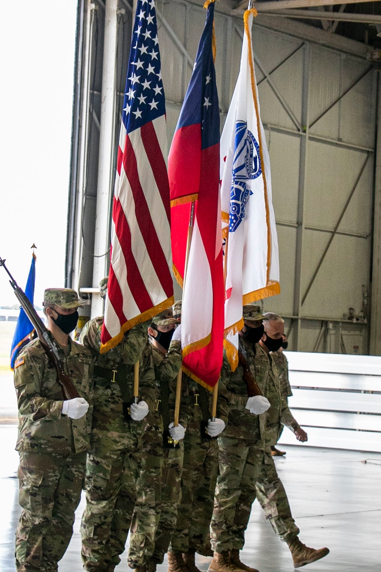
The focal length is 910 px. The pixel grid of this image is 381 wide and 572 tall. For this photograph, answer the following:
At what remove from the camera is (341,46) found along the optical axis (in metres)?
20.9

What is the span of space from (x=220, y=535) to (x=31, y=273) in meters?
6.25

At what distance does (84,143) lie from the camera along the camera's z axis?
54.8ft

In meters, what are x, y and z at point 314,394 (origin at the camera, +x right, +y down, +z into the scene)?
(2.16, 1.89, 15.87)

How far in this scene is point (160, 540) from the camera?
544 centimetres

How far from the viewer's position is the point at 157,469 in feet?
17.9

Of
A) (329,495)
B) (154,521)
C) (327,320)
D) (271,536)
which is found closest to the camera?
(154,521)

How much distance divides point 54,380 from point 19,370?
0.20 meters

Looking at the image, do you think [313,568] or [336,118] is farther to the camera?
[336,118]

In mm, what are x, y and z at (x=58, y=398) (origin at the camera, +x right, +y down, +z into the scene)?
(-712, 610, 4909)

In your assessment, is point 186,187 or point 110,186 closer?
point 186,187

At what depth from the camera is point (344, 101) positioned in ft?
69.2

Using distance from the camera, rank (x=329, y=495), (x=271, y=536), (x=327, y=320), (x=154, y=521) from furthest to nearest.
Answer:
(x=327, y=320), (x=329, y=495), (x=271, y=536), (x=154, y=521)

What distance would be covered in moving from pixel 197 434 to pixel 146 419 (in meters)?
0.52

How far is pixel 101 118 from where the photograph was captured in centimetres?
1681

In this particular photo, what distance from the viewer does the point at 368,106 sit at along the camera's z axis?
21776 millimetres

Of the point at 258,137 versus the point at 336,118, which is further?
the point at 336,118

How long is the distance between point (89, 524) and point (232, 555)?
4.61ft

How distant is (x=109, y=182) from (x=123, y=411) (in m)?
11.7

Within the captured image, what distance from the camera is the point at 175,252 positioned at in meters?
6.48

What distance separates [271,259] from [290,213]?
1329cm

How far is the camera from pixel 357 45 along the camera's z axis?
21.4 metres

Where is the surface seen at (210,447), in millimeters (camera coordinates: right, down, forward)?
(130, 1038, 5842)
